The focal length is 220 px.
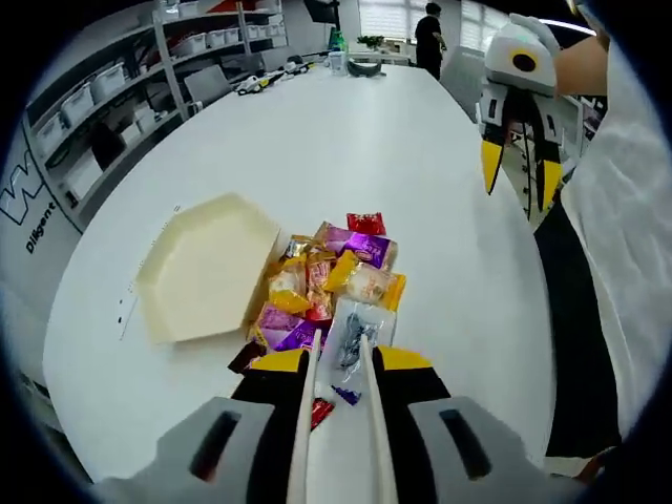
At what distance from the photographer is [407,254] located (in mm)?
240

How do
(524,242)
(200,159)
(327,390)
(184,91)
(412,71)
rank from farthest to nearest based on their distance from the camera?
(184,91) → (412,71) → (200,159) → (524,242) → (327,390)

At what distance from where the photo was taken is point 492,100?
14.3cm

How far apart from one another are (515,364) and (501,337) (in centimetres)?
3.7

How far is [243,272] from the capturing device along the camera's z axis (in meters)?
0.234

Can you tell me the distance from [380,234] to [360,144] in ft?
0.735

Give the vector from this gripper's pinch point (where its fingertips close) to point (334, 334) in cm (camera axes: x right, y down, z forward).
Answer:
(-0.2, 2.1, 5.7)

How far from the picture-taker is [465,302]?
20.1cm

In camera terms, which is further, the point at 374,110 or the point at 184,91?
the point at 184,91

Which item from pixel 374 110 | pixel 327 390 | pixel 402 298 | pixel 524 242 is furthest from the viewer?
pixel 374 110

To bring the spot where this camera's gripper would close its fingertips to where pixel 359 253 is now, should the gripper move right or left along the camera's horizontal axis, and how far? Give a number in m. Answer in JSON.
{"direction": "right", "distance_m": 0.023}

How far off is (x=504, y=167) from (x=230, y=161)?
2.273m

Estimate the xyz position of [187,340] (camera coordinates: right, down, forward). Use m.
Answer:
(-0.171, 0.100, 0.190)

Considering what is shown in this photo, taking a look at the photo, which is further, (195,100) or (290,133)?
(195,100)

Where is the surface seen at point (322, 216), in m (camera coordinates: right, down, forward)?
(-0.022, -0.044, 0.281)

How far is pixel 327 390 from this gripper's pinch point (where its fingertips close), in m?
0.082

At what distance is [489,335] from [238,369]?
24.6cm

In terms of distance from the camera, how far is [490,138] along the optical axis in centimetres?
15.6

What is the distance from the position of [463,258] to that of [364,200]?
14.9cm

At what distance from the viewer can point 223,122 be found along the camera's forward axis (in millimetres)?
580

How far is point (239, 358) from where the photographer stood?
0.556 feet

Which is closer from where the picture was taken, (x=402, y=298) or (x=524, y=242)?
(x=402, y=298)

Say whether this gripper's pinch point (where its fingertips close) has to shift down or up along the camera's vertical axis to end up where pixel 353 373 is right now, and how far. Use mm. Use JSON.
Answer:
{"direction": "down", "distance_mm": 50}

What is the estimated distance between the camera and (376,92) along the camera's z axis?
24.39 inches

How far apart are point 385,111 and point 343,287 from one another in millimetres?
510

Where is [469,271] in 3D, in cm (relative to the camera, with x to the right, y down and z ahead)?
(14.8, 2.3, 22.1)

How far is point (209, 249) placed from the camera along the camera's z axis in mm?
257
